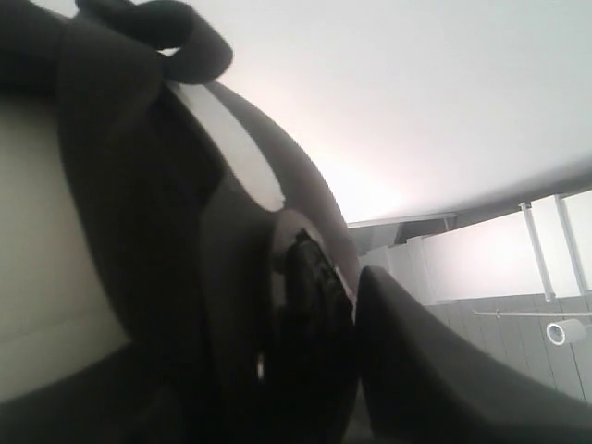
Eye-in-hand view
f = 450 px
Give me the range from the camera to point (188, 288).
A: 11.4 centimetres
B: 17.1 centimetres
C: 7.6 centimetres
Answer: C: 7.6 centimetres
How far is point (188, 288) located from point (379, 295)?
A: 4.4 centimetres
B: 7.3 centimetres
Answer: A: 4.4 centimetres
What's the length of the vector from point (407, 394) to point (373, 289)?
A: 3.0 centimetres
B: 4.7 centimetres
Answer: A: 3.0 centimetres
Tell me how far into the scene point (449, 339) sits, measured from the camera.
A: 8.2 centimetres
B: 14.9 centimetres
C: 27.1 centimetres
D: 49.2 centimetres
Answer: A: 8.2 centimetres
Does the camera see point (407, 394) from a shorter distance than point (379, 295)?
A: No
B: Yes
Answer: B: Yes
Length of the straight line joining point (449, 339) and point (388, 425)?
A: 1.1 centimetres
B: 2.2 centimetres
Answer: B: 2.2 centimetres
What's the depth of point (373, 289) in this frame?
A: 22.6 centimetres
B: 10.4 centimetres
C: 15.3 centimetres
Answer: B: 10.4 centimetres
